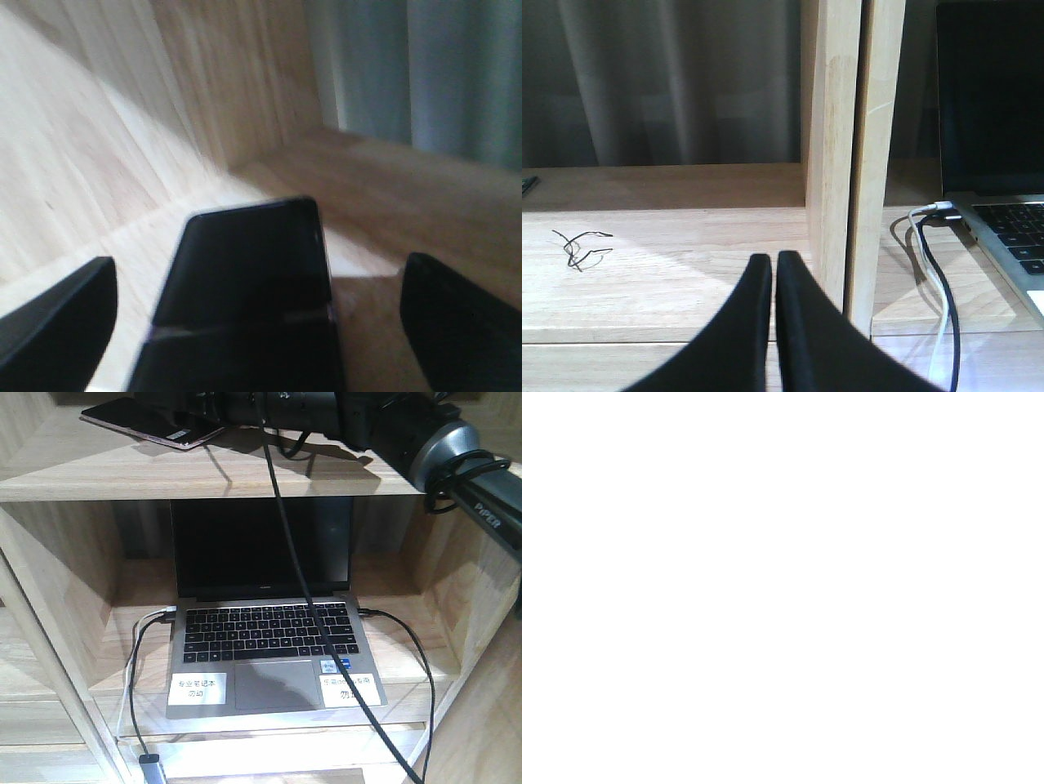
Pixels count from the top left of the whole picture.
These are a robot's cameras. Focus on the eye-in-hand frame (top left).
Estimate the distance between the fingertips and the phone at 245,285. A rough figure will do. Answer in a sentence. The distance separating the phone at 245,285 from the fingertips is 1in.
